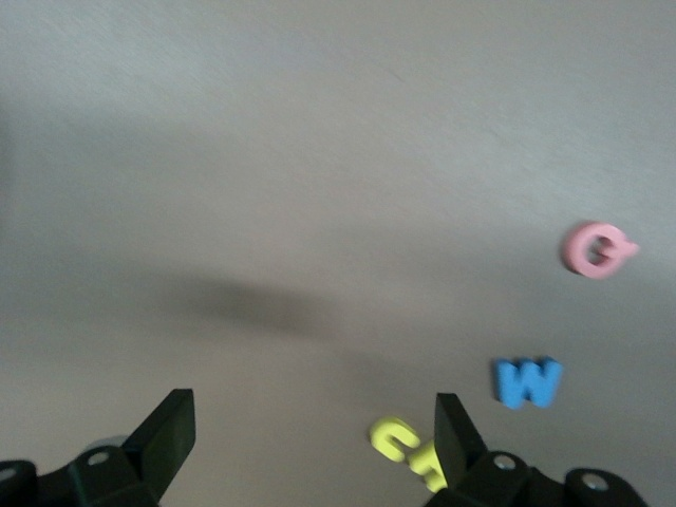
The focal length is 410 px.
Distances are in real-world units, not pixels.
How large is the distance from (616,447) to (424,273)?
190 millimetres

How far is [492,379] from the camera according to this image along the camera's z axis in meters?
0.262

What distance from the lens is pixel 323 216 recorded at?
23.1 cm

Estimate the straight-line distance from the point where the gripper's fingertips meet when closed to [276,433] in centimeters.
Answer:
11.5

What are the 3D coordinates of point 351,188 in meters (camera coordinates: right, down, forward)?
(0.006, -0.039, 0.229)

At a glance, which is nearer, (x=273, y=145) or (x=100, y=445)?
(x=273, y=145)

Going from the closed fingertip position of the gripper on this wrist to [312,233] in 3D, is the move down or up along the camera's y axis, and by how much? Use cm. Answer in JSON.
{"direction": "up", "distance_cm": 7.6}

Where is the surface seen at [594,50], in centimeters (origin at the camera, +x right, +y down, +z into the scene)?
(13.7, -11.2, 21.9)

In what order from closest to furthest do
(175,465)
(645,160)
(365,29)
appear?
1. (175,465)
2. (365,29)
3. (645,160)

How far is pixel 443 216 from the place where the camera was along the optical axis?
9.27 inches

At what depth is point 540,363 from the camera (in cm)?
26.1

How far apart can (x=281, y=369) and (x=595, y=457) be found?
226 millimetres

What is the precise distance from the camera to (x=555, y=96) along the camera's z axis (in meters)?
0.223

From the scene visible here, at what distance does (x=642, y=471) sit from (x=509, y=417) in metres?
0.111

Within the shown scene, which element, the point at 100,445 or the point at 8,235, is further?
the point at 100,445

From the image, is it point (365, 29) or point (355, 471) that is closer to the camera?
point (365, 29)

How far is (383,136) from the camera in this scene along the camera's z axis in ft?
0.732

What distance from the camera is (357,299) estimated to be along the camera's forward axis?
24.4cm

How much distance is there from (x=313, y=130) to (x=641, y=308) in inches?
9.12

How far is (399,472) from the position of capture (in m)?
0.275

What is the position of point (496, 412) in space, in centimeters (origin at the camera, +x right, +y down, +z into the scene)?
(10.3, 10.2, 26.8)

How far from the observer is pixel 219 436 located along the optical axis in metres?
0.260

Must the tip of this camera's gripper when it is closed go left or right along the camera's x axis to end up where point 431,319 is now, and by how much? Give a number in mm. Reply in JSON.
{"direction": "right", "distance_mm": 65}

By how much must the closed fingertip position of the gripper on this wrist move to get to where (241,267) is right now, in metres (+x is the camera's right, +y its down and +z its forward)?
(-0.047, -0.057, 0.071)

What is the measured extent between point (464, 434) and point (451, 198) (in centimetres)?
14.5

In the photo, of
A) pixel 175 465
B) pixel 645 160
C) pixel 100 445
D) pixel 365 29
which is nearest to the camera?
pixel 175 465

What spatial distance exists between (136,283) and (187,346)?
47mm
